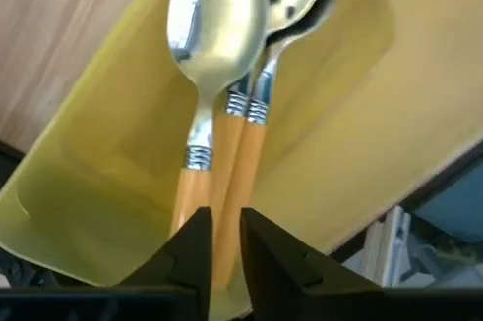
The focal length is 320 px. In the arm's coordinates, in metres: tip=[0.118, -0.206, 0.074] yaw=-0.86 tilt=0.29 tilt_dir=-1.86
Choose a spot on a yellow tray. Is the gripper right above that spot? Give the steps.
Yellow tray: at (80, 212)
Going straight down, the gripper lands at: (213, 180)
Error right in the image ≈ -0.064 m
Error up in the image ≈ -0.037 m
Image right, in the arm's axes = (cos(yaw), sin(yaw)) = (cos(-0.86), sin(-0.86)) = (0.652, -0.758)
Image up, in the arm's axes = (-sin(yaw), cos(yaw)) = (0.758, 0.652)
Move = error right × image right + error up × image up = -0.064 × (0.652, -0.758) + (-0.037) × (0.758, 0.652) = (-0.070, 0.024) m
New position = tip + move = (0.118, -0.206) + (-0.070, 0.024) = (0.048, -0.182) m
Distance to move = √((-0.070)² + 0.024²) = 0.074 m
Lined up (within 0.02 m)? 0.074 ≥ 0.02, so no
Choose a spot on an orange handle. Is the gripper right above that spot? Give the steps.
Orange handle: at (193, 185)
Going straight down, the gripper lands at: (213, 180)
Error right in the image ≈ -0.008 m
Error up in the image ≈ -0.001 m
Image right, in the arm's axes = (cos(yaw), sin(yaw)) = (cos(-0.86), sin(-0.86)) = (0.652, -0.758)
Image up, in the arm's axes = (-sin(yaw), cos(yaw)) = (0.758, 0.652)
Move = error right × image right + error up × image up = -0.008 × (0.652, -0.758) + (-0.001) × (0.758, 0.652) = (-0.006, 0.005) m
New position = tip + move = (0.118, -0.206) + (-0.006, 0.005) = (0.112, -0.201) m
Distance to move = √((-0.006)² + 0.005²) = 0.008 m
Lined up (within 0.02 m)? 0.008 < 0.02, so yes
